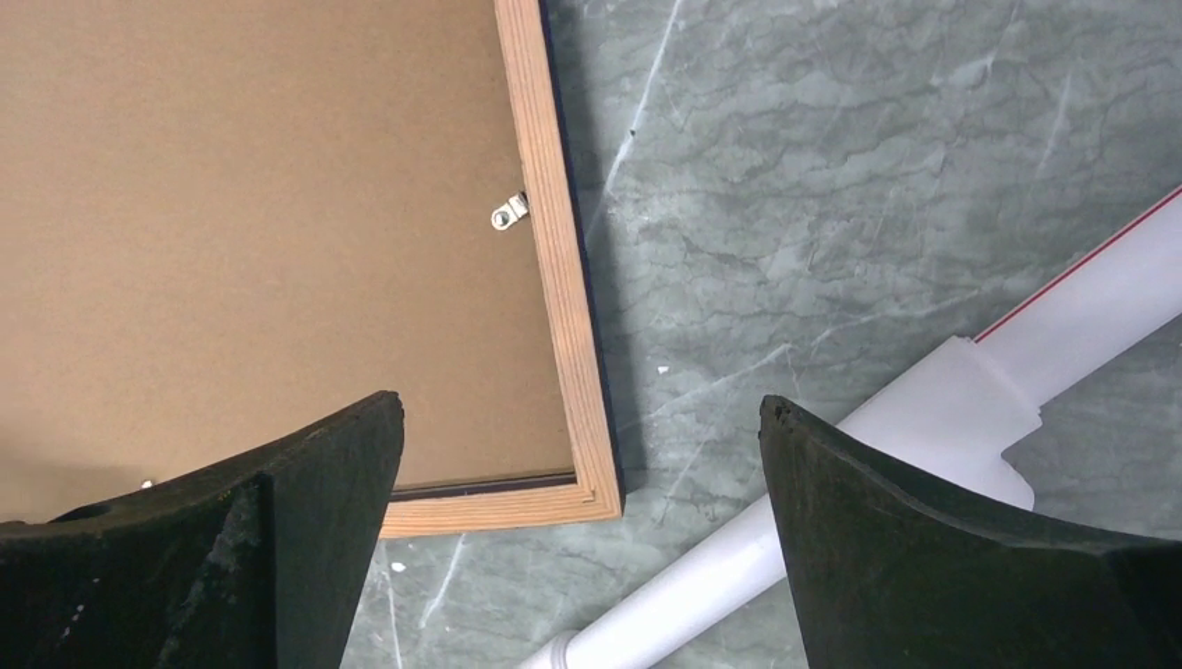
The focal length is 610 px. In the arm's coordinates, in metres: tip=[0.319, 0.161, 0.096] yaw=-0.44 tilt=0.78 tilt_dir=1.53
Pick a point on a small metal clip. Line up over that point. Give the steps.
Small metal clip: pixel (510, 212)
Going straight down, the gripper lands at: (670, 347)
Gap right in the image: about -0.058 m
Gap up in the image: about 0.050 m
Image right, in the arm's axes = (cos(yaw), sin(yaw)) = (cos(-0.44), sin(-0.44)) = (0.905, -0.426)
Image up, in the arm's axes = (-sin(yaw), cos(yaw)) = (0.426, 0.905)
Move = gap right * image right + gap up * image up = -0.058 * (0.905, -0.426) + 0.050 * (0.426, 0.905) = (-0.031, 0.070) m
Goal = tip + move = (0.319, 0.161) + (-0.031, 0.070) = (0.288, 0.231) m
Length of the move = sqrt((-0.031)^2 + 0.070^2) = 0.077 m
Lined up already (within 0.02 m)? 0.077 >= 0.02, so no
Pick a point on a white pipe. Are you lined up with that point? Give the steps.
White pipe: pixel (949, 414)
Going straight down, the gripper lands at: (670, 347)
Gap right in the image: about 0.090 m
Gap up in the image: about -0.008 m
Image right, in the arm's axes = (cos(yaw), sin(yaw)) = (cos(-0.44), sin(-0.44)) = (0.905, -0.426)
Image up, in the arm's axes = (-sin(yaw), cos(yaw)) = (0.426, 0.905)
Move = gap right * image right + gap up * image up = 0.090 * (0.905, -0.426) + (-0.008) * (0.426, 0.905) = (0.078, -0.046) m
Goal = tip + move = (0.319, 0.161) + (0.078, -0.046) = (0.397, 0.115) m
Length of the move = sqrt(0.078^2 + (-0.046)^2) = 0.091 m
Lined up (within 0.02 m)? 0.091 >= 0.02, so no
